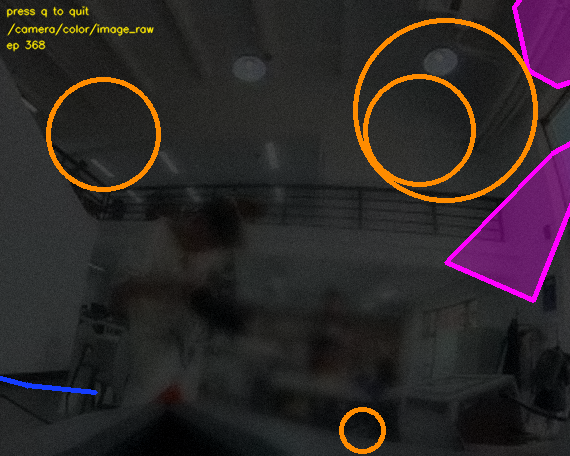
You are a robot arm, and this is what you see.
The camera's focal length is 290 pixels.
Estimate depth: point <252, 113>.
Its depth is about 18.7ft.

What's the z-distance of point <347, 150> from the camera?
About 18.5ft.

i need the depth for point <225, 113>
About 18.7ft from the camera.

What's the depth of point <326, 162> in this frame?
Roughly 18.4ft.

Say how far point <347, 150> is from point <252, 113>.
It's about 6.2ft.

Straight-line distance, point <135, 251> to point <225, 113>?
Around 17.2ft, point to point.

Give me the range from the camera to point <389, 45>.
Point <389, 45> sits about 16.5ft away.

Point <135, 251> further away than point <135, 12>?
No.

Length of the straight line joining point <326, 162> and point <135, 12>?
About 14.4ft apart.

